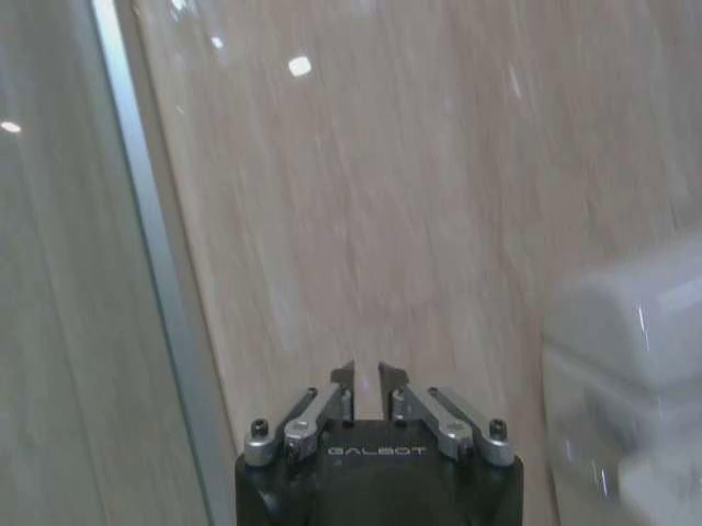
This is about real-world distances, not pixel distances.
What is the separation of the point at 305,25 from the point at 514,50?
232mm

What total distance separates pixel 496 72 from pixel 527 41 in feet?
0.146

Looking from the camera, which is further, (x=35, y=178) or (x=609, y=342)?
(x=35, y=178)

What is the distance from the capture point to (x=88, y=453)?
1.197 ft

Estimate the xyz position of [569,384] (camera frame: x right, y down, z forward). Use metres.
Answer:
(0.206, 0.079, 0.333)

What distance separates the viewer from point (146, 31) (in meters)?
0.385

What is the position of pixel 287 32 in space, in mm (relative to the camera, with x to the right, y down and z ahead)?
(-72, -199, 387)

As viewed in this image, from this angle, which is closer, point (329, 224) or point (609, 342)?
point (609, 342)

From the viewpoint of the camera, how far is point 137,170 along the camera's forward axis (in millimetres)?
342

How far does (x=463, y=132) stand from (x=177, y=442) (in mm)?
380

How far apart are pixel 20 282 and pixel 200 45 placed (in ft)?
0.852

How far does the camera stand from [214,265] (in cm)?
37.3

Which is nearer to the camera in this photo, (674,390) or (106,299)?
(674,390)

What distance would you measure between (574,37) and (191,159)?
16.91 inches

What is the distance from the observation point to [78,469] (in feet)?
1.198

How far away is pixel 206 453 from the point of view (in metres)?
0.355

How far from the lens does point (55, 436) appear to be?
0.367 metres

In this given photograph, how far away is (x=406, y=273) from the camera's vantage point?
37.4 centimetres

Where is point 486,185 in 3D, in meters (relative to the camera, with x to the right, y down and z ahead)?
(0.143, -0.070, 0.377)

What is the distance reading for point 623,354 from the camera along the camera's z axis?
251 mm

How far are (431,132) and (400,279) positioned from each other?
12.6 cm
